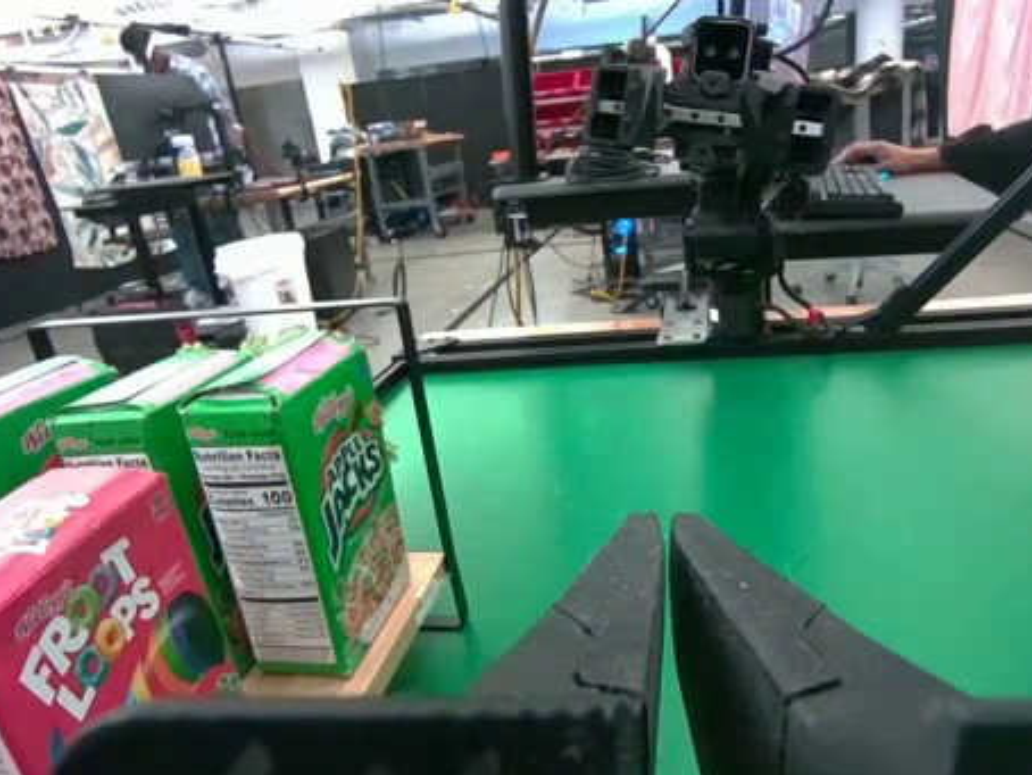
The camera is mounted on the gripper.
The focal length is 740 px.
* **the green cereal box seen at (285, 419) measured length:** 13.2 centimetres
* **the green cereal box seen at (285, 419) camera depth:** 25.8 centimetres
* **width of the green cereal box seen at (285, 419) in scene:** 7.9 centimetres
